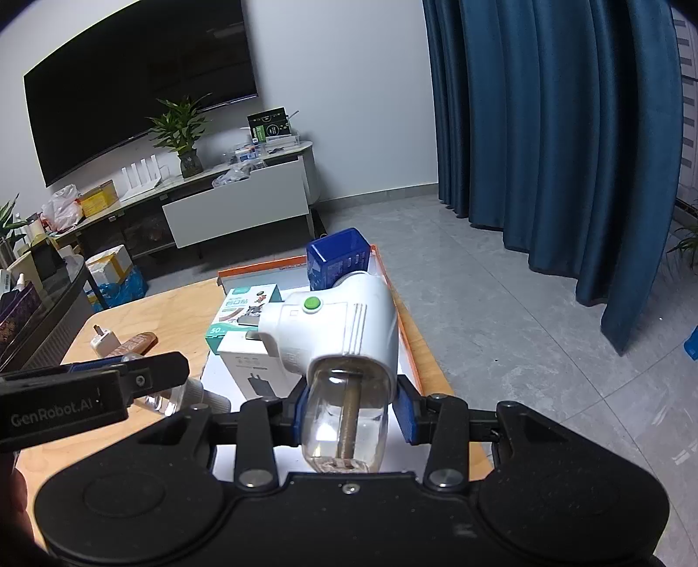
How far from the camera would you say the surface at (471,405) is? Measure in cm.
69.9 centimeters.
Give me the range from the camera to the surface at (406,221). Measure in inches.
61.8 inches.
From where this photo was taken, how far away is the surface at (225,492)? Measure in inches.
2.0 inches.
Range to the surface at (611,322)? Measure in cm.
73.2 centimeters.
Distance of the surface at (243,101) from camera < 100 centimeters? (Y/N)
N.
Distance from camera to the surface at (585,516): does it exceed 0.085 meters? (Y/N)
N.
